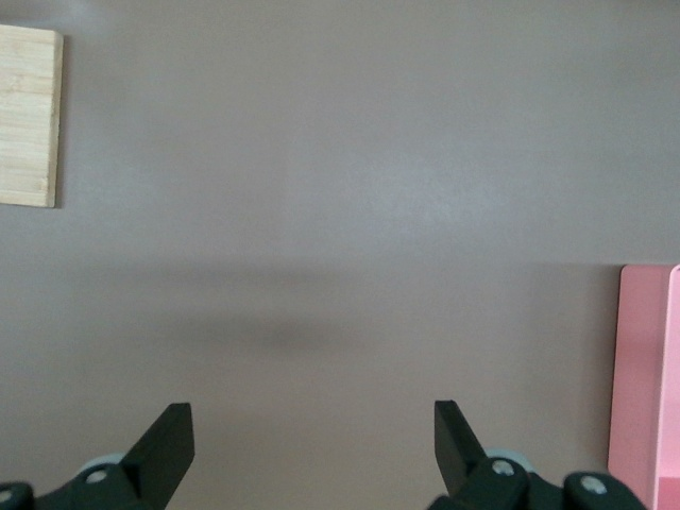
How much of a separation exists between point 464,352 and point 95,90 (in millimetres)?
633

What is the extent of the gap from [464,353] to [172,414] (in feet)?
1.647

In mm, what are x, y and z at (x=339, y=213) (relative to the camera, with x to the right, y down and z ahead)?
(-4, -60, 569)

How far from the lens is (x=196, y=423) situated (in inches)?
23.37

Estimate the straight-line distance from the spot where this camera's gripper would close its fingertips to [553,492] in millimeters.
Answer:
89

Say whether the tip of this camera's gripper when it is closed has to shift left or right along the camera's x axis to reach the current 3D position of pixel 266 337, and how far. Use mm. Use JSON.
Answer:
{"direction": "left", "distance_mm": 97}

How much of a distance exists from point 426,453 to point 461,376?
123 millimetres

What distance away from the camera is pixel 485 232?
0.565 m

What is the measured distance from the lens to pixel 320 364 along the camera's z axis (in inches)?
22.96

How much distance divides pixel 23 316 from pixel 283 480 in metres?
0.446

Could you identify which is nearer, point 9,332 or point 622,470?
point 622,470

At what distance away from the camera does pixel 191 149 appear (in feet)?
1.866

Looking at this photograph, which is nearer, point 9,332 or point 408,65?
point 408,65

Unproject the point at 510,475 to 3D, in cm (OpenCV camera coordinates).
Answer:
(4.1, 5.4, 10.0)

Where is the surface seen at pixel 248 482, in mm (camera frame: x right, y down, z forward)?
(-138, 331, 597)

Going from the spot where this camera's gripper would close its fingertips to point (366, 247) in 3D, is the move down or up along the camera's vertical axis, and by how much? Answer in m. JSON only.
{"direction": "up", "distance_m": 0.073}

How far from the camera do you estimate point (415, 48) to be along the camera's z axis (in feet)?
1.807

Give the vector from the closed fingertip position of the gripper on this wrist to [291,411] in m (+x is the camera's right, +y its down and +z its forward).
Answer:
(-0.062, 0.163, 0.425)

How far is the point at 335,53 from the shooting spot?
1.820 ft

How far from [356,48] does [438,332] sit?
40.5 centimetres

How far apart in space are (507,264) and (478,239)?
52mm

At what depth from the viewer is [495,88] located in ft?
1.808

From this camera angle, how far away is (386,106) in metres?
0.557

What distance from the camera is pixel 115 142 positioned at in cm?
57.1
